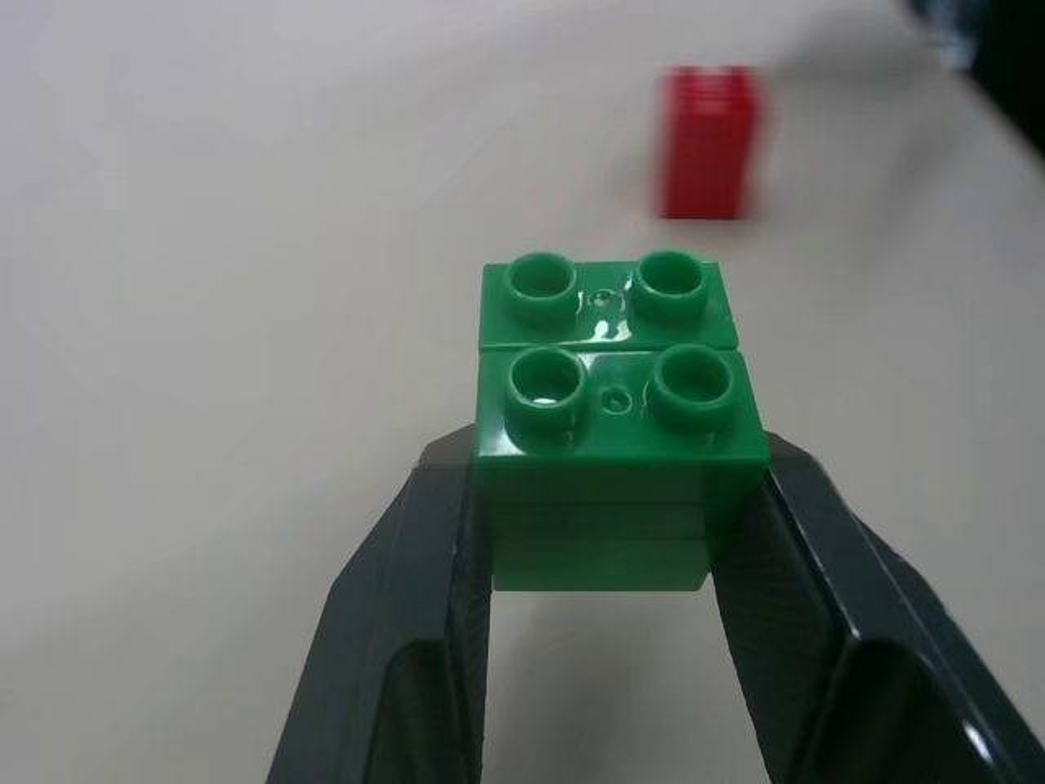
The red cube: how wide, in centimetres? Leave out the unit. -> 2.8
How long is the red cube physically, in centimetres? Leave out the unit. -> 4.9
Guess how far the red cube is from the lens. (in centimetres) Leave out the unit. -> 20.8
